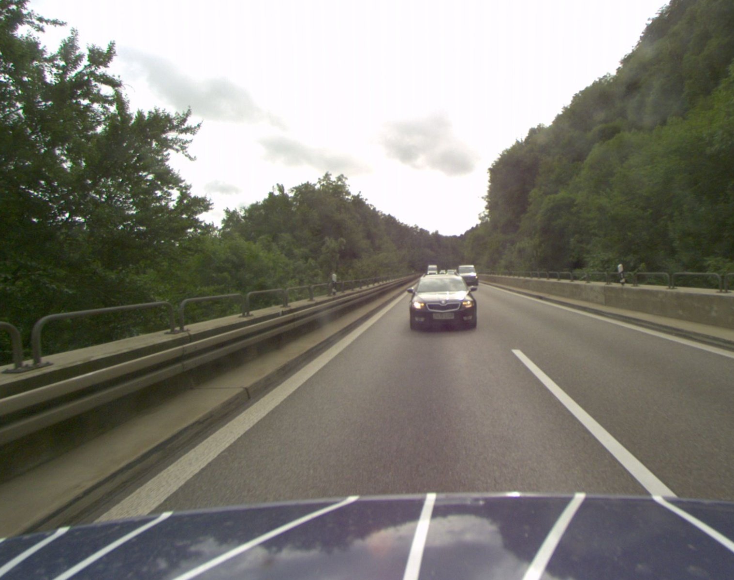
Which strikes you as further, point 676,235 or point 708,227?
point 676,235

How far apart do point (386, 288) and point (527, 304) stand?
943 centimetres

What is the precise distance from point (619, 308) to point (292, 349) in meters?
10.1

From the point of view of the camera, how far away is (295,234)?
191ft

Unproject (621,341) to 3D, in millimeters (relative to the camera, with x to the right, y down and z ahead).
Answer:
(5628, 1138, 9004)

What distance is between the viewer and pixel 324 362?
28.6 ft

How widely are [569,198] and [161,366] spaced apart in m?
48.6

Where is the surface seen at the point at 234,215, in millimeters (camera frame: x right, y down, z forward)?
(-18374, -10754, 66383)

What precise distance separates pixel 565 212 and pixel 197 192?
4042 centimetres

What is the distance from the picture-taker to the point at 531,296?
2275cm

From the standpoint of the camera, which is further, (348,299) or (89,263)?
(348,299)

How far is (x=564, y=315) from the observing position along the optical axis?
46.6 feet

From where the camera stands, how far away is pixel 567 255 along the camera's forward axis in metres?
44.6

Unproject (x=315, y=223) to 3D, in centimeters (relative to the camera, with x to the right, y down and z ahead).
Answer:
(-626, -884, 5910)

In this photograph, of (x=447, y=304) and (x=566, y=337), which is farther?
(x=447, y=304)

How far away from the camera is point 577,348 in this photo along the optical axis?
8554 mm

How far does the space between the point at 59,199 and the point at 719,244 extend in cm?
2218

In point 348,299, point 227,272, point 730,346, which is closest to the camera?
point 730,346

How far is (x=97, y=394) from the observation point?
13.8 feet

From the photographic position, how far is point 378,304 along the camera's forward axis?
66.9ft

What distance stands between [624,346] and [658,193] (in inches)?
619

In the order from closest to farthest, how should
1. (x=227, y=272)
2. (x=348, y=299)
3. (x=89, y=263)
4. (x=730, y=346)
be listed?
(x=730, y=346) → (x=89, y=263) → (x=348, y=299) → (x=227, y=272)

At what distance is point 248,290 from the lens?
24529mm
